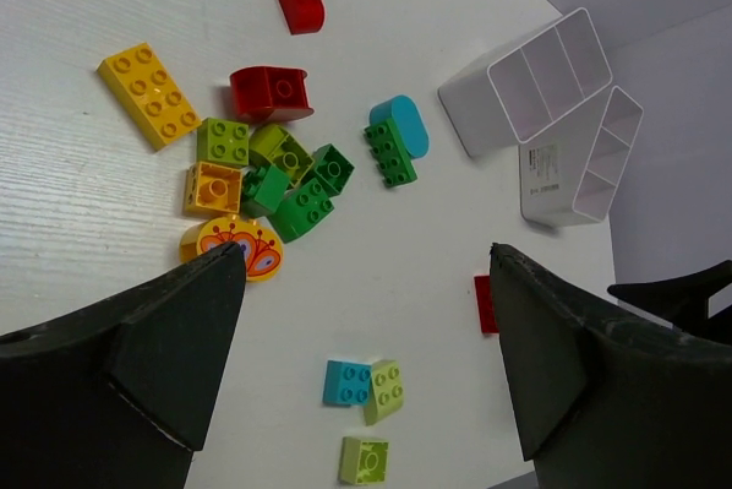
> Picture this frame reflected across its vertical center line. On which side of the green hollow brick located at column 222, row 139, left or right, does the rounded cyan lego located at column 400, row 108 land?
left
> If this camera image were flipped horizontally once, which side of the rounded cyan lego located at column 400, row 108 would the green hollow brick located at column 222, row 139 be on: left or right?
right
